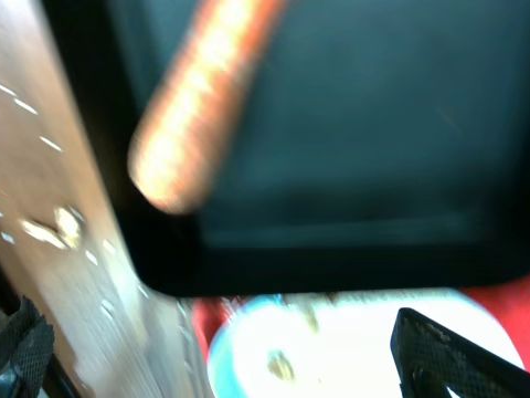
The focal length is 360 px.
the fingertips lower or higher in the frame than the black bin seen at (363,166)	Lower.
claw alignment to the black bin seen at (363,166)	72 mm right, 8 mm up.
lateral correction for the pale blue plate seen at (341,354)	Right.
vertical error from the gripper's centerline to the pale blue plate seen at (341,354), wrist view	129 mm down.
